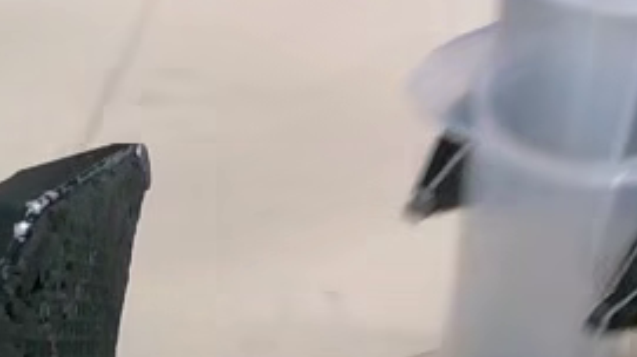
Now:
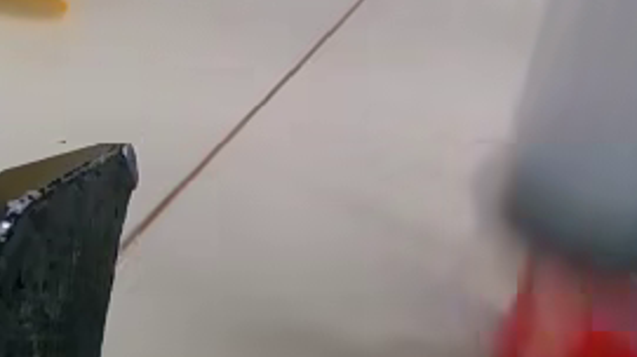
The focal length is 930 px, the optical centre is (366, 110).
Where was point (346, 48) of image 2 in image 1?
hidden
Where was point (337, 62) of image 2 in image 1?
hidden
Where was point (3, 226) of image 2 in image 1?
on the gripper
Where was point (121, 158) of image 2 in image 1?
on the gripper
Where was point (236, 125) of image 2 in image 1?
out of view
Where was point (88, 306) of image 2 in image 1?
on the gripper
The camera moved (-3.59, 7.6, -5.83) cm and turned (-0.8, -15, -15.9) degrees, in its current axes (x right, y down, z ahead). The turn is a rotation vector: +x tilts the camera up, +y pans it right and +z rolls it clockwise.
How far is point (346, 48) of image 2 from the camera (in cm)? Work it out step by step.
In image 1: hidden, so can't triangulate
Depth ≈ 47.3 cm
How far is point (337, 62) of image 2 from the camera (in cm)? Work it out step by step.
In image 1: hidden, so can't triangulate
Depth ≈ 46.0 cm
